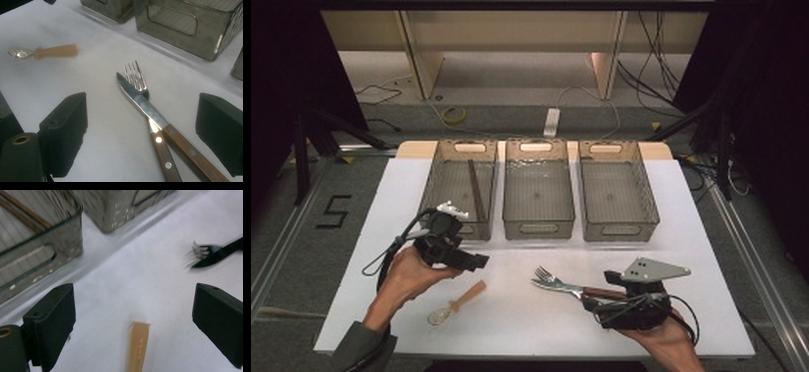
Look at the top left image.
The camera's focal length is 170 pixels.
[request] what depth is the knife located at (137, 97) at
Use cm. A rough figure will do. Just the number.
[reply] 22
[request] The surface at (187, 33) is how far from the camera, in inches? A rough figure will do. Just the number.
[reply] 9
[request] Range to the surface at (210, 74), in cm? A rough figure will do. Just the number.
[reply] 23
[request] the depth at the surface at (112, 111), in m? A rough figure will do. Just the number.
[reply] 0.22
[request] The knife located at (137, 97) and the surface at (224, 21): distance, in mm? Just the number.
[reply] 135
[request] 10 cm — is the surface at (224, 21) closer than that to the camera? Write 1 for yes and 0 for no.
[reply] 0
